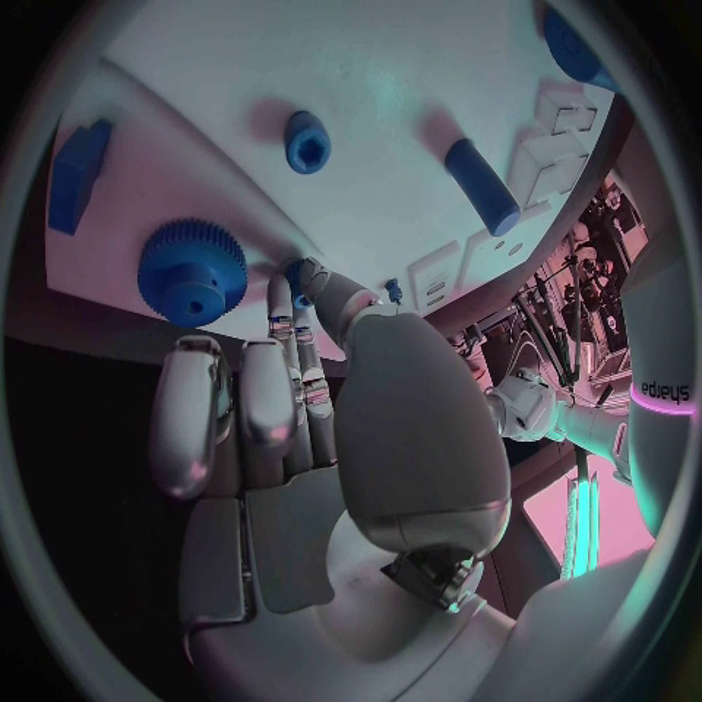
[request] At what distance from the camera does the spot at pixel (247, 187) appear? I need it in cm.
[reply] 7 cm
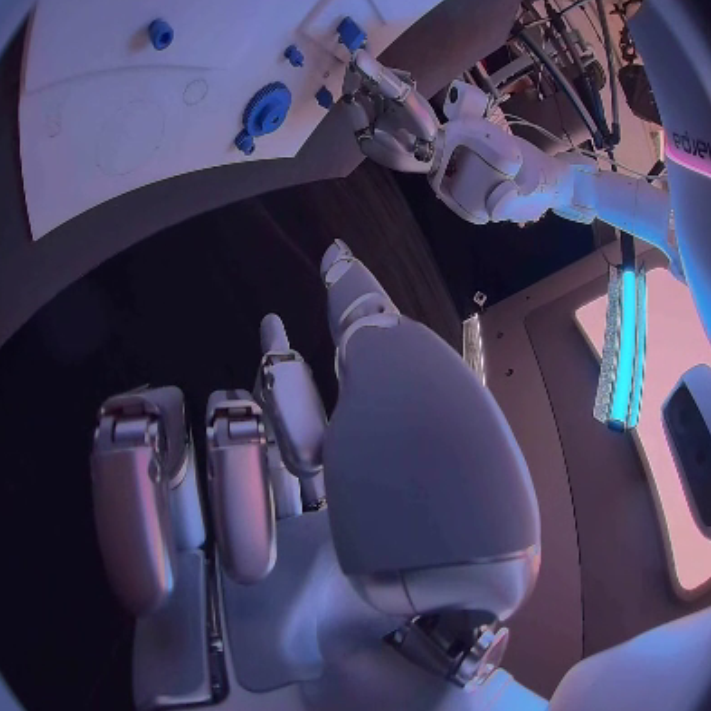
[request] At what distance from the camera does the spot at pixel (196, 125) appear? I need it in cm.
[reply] 16 cm
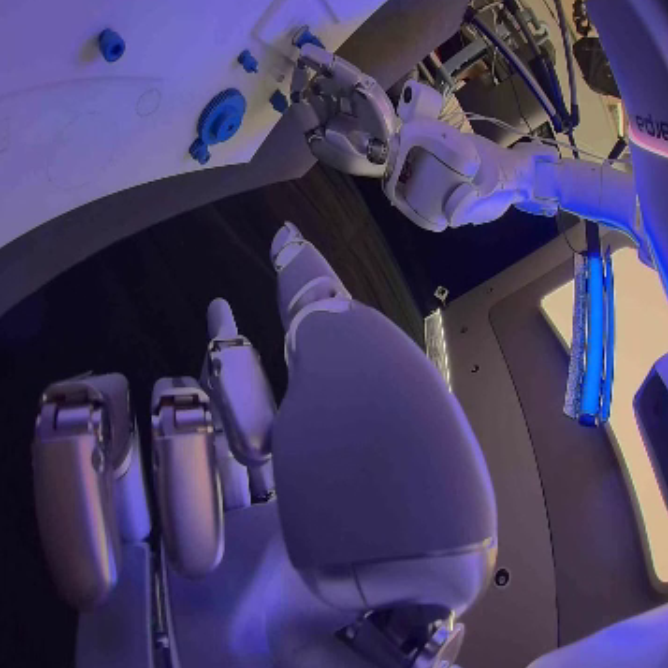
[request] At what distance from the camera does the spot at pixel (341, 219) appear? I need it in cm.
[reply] 208 cm
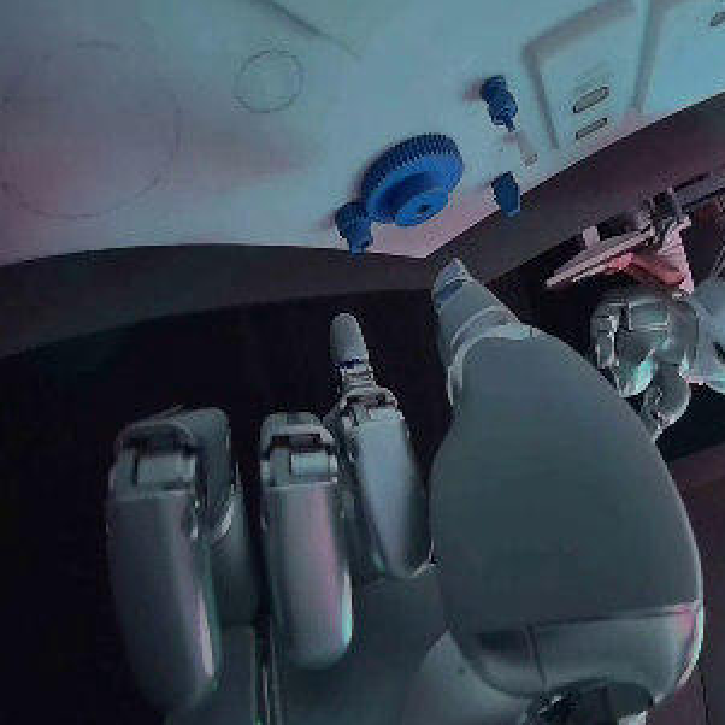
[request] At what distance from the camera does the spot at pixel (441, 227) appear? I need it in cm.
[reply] 28 cm
